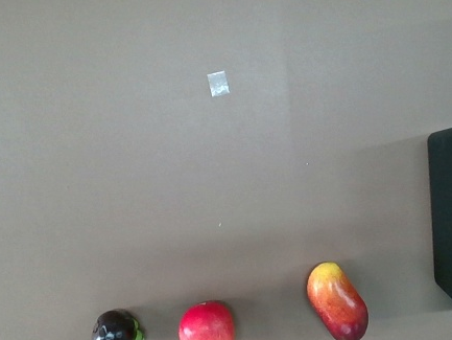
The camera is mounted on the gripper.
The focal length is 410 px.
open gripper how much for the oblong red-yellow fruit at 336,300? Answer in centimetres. Approximately 6.0cm.
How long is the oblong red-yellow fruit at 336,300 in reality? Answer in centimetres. Somewhere around 11.5cm.
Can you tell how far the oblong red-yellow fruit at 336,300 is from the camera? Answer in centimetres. Approximately 54.3cm.
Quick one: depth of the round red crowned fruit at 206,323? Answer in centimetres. Roughly 53.6cm from the viewpoint.
